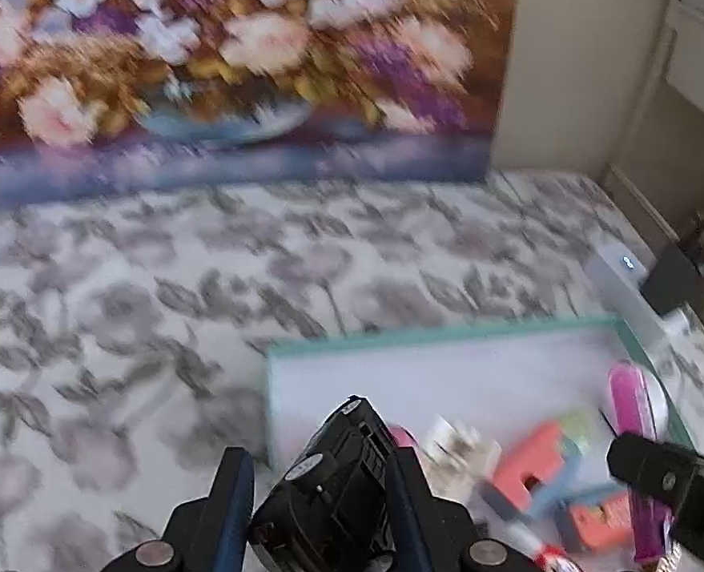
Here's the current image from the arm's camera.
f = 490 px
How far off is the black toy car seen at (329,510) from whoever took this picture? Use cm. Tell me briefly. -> About 10.3 cm from the camera.
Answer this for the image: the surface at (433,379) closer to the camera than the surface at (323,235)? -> Yep
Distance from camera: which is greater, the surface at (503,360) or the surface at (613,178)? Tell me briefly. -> I think the surface at (613,178).
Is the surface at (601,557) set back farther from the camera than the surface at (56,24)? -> Nope
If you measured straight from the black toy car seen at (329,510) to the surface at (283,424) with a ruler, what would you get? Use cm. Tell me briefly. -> Roughly 20.3 cm in a straight line.
